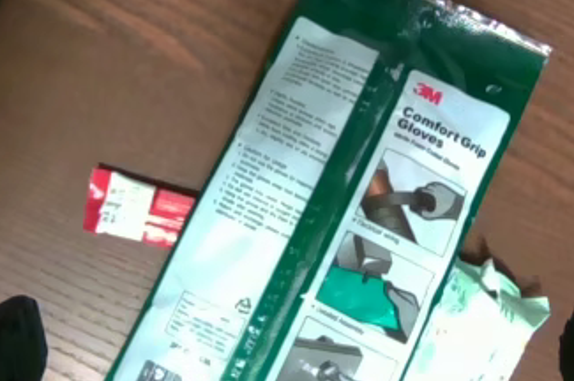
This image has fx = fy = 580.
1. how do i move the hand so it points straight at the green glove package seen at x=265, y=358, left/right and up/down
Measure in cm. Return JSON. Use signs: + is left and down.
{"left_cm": 1.6, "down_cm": 15.5}
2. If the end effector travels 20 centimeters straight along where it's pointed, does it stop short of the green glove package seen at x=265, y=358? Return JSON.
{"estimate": false}
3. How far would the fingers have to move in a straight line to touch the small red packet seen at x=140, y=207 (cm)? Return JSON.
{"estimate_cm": 22.5}
